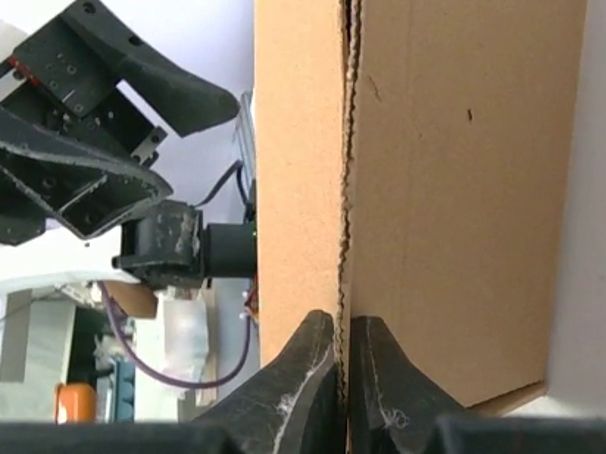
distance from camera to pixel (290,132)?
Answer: 6.5 in
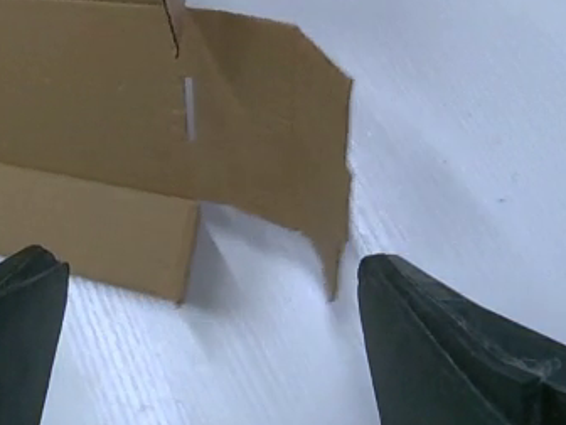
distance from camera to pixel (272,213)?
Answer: 11.9 in
